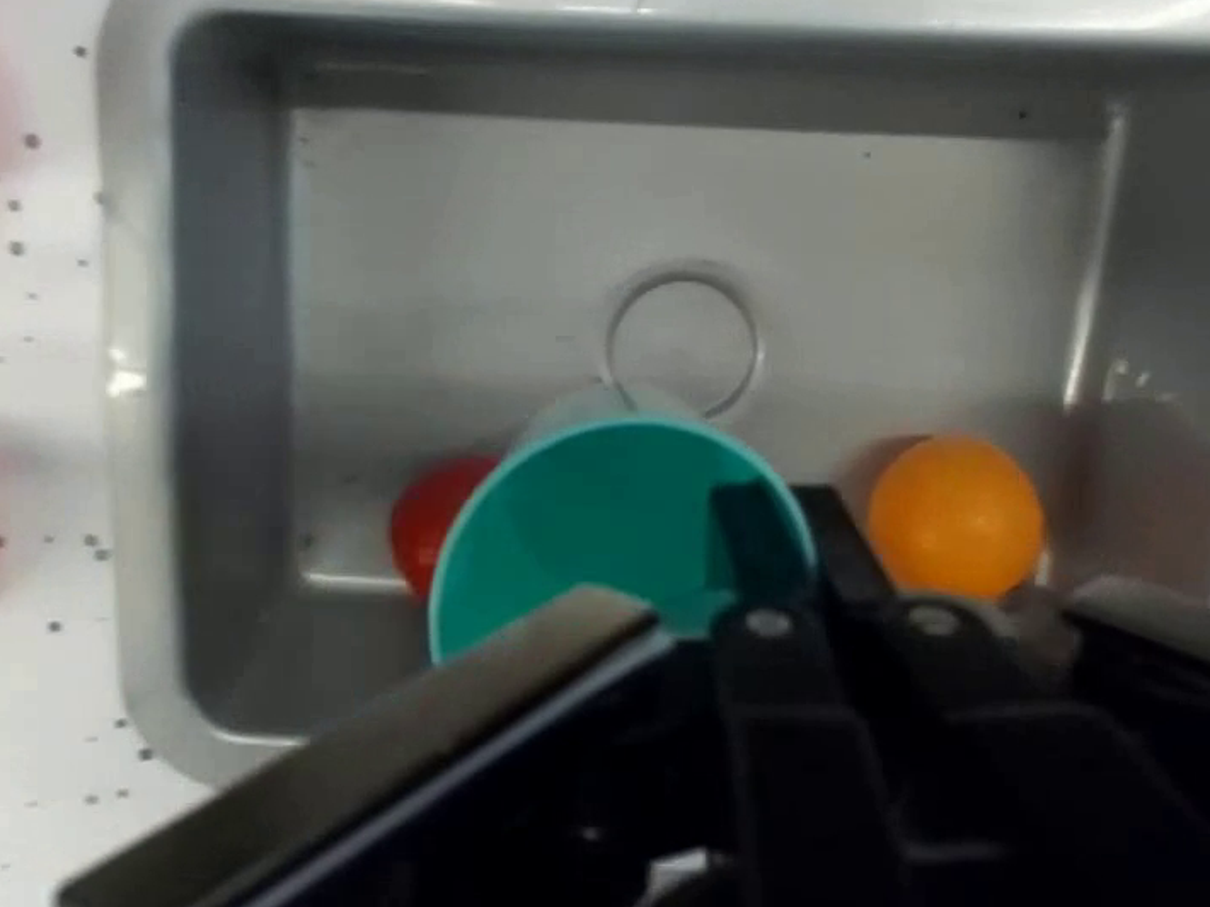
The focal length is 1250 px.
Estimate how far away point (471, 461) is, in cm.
32.7
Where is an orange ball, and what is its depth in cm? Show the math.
Position in the image: (958, 519)
Opposite edges: (870, 505), (1041, 525)
Span in pixels = √((1041 − 870)² + (525 − 505)²) = 172 px
Actual span ≈ 4.0 cm
Distance = focal length × actual span ÷ span in pixels = 1250 × 4.0 ÷ 172 = 29.1 cm
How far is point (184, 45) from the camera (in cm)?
25.1
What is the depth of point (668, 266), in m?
0.321
